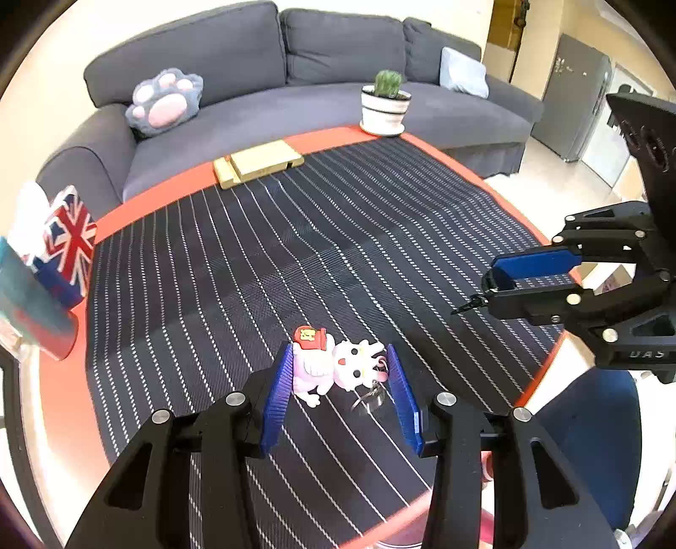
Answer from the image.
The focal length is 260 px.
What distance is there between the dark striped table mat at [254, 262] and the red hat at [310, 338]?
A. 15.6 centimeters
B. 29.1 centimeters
A
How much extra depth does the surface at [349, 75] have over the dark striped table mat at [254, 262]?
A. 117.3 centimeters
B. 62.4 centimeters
B
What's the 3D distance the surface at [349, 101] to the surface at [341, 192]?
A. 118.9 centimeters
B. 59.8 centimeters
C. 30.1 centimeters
B
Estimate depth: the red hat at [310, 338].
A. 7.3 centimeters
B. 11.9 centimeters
B
